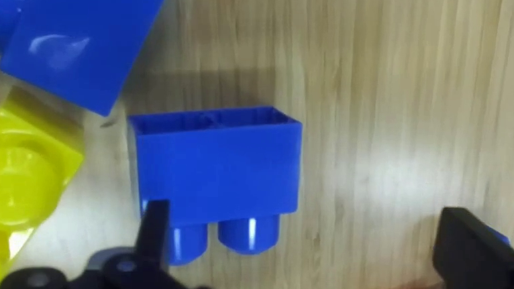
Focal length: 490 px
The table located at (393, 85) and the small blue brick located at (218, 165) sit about 102 mm from each other.
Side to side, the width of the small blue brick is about 61 mm.
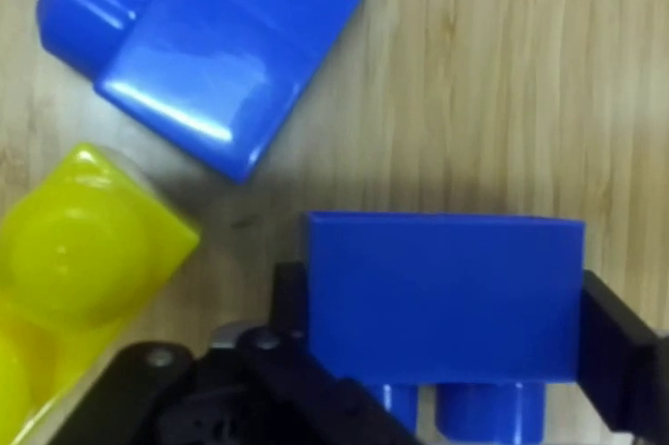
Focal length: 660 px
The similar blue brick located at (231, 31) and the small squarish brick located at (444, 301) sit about 72 mm from each other.
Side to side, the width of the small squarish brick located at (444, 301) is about 60 mm.
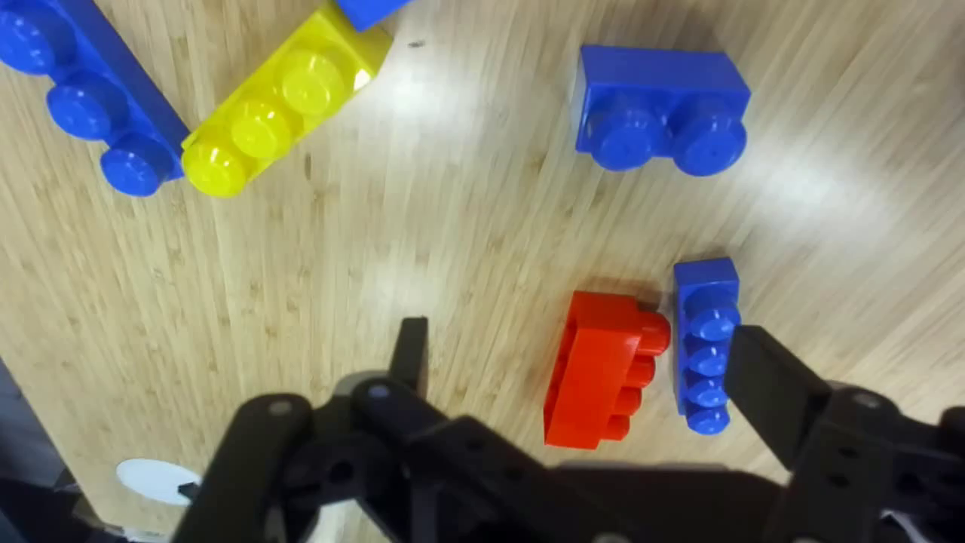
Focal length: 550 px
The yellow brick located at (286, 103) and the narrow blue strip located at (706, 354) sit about 250 mm from each other.
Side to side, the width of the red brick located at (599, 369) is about 58 mm.
